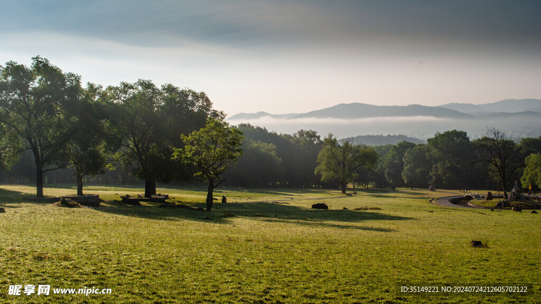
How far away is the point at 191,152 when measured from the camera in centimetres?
3250

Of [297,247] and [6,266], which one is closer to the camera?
[6,266]

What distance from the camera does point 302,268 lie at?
10.4 meters

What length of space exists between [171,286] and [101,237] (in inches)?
268

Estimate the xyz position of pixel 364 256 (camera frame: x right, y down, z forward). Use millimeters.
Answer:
(3626, 4012, 12375)

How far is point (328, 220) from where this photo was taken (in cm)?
2711

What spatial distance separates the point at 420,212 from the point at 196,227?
26376 millimetres

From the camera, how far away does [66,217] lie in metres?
18.8

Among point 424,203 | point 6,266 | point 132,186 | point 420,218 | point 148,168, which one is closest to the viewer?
point 6,266

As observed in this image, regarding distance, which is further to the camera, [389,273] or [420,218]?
[420,218]

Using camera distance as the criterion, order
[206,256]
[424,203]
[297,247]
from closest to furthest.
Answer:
[206,256]
[297,247]
[424,203]

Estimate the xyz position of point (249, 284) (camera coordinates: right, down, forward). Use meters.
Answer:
(-0.58, 3.59, 8.72)

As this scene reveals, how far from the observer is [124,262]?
389 inches

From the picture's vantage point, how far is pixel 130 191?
5597 cm

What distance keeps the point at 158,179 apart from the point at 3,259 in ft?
100.0

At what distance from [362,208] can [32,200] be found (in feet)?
113

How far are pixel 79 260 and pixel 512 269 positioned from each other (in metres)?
14.0

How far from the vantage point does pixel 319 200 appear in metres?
54.2

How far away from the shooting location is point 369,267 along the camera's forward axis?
10.8 meters

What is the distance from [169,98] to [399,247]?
36590 millimetres

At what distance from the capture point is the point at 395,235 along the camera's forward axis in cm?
1850

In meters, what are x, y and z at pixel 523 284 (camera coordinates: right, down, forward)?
(7.40, 3.89, 9.41)

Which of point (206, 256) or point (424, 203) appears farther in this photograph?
point (424, 203)
